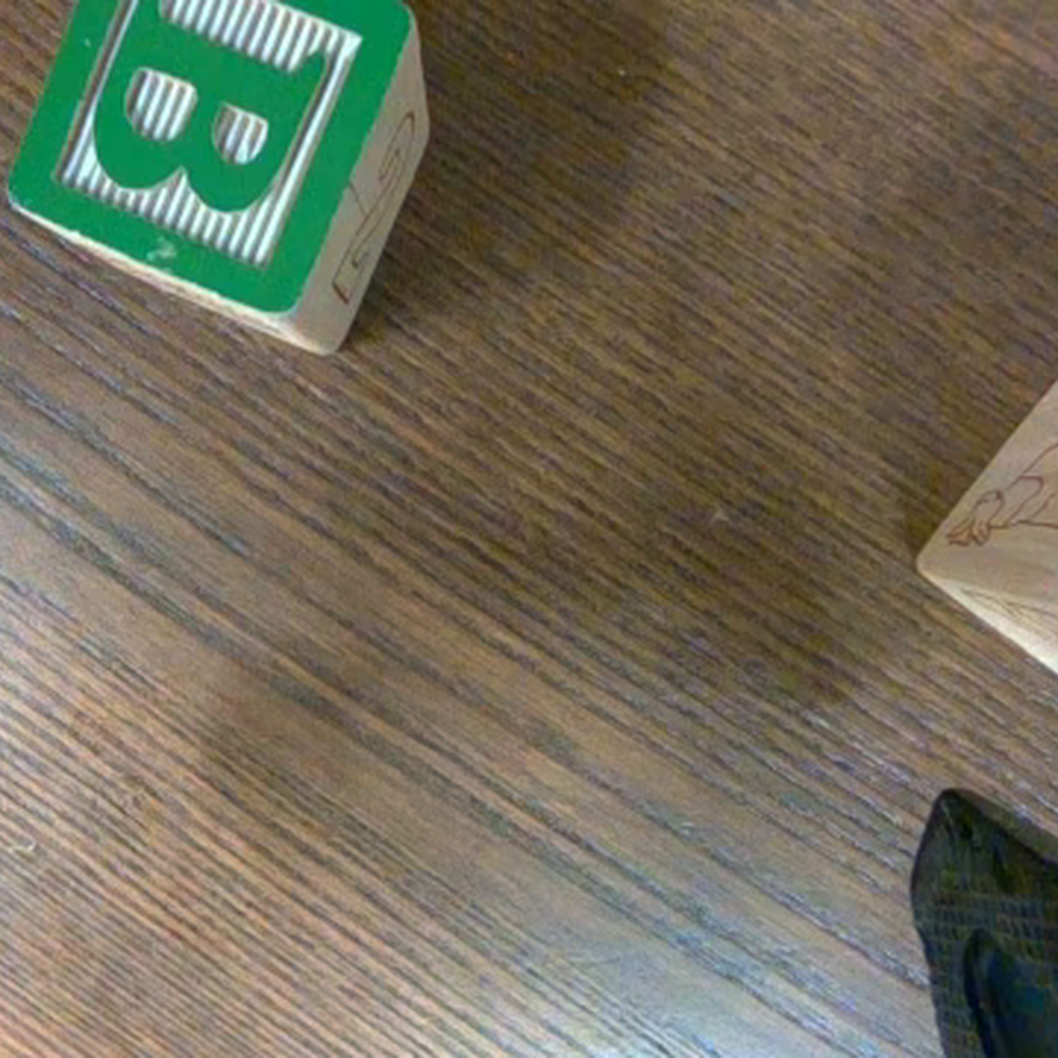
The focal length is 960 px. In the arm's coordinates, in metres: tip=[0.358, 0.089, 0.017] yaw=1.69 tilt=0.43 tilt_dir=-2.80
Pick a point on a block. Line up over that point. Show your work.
Block: pixel (230, 121)
Going straight down, the gripper lands at: (401, 793)
Offset right in the image ≈ -0.014 m
Offset up in the image ≈ 0.071 m
Image right, in the arm's axes = (cos(yaw), sin(yaw)) = (cos(1.69), sin(1.69)) = (-0.119, 0.993)
Image up, in the arm's axes = (-sin(yaw), cos(yaw)) = (-0.993, -0.119)
Move = offset right × image right + offset up × image up = -0.014 × (-0.119, 0.993) + 0.071 × (-0.993, -0.119) = (-0.069, -0.022) m
Target = tip + move = (0.358, 0.089) + (-0.069, -0.022) = (0.289, 0.067) m
Distance to move = √((-0.069)² + (-0.022)²) = 0.072 m
Lined up before the move (within 0.02 m)? 0.072 ≥ 0.02, so no
